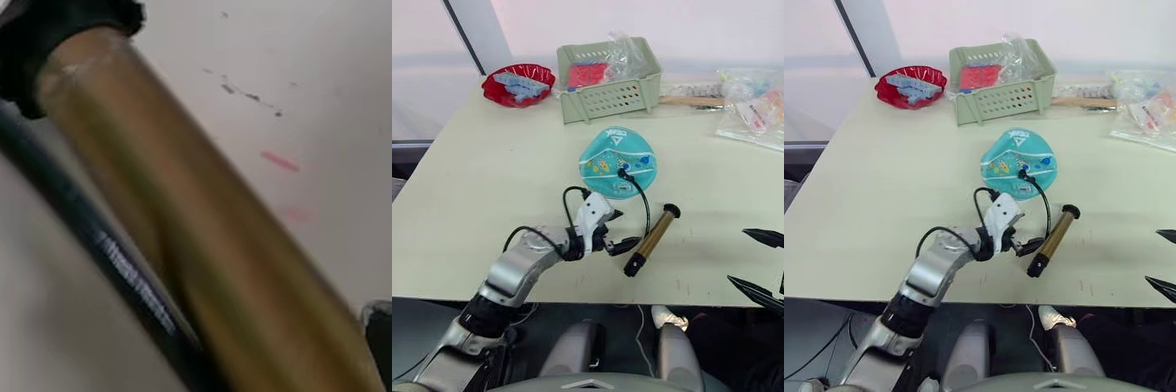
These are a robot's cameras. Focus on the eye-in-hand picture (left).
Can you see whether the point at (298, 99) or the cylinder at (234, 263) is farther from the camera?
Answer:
The point at (298, 99)
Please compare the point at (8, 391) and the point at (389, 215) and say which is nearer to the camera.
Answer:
The point at (8, 391)
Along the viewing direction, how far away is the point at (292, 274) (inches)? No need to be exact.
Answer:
Approximately 6 inches
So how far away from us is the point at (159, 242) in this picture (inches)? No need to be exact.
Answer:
Approximately 6 inches
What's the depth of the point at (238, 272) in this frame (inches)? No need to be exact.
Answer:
Approximately 6 inches
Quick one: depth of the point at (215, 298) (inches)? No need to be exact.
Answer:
Approximately 6 inches
